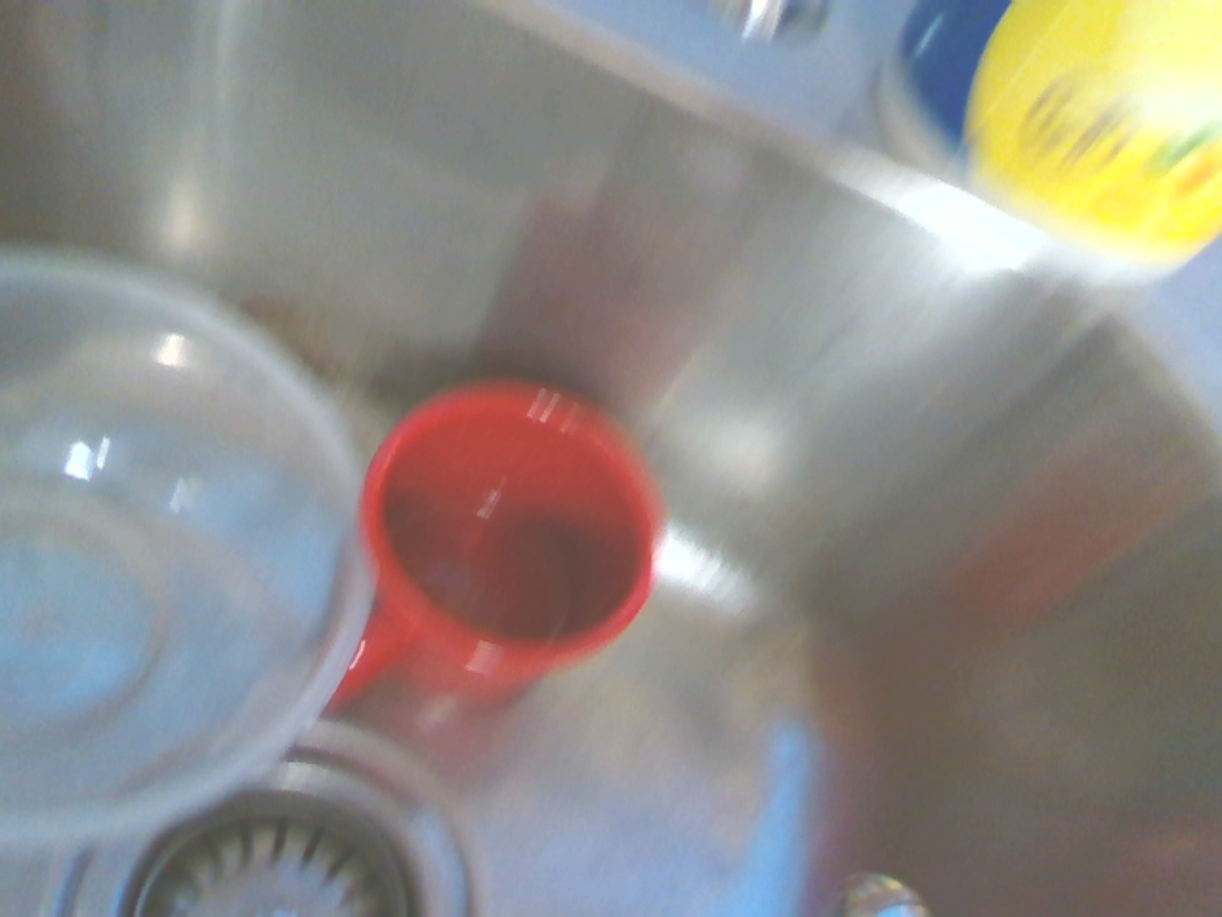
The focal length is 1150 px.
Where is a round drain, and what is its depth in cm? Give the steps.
Pixel: (273, 854)
Edges: (151, 853), (396, 853)
Apparent span = 396 - 151 = 245 px
Physical span ~ 6.9 cm
Depth = focal length * physical span / apparent span = 1150 * 6.9 / 245 = 32.4 cm
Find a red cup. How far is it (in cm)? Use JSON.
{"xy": [510, 514], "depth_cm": 39.4}
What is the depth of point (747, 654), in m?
0.410
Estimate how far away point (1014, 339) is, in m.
0.313
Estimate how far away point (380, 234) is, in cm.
34.8
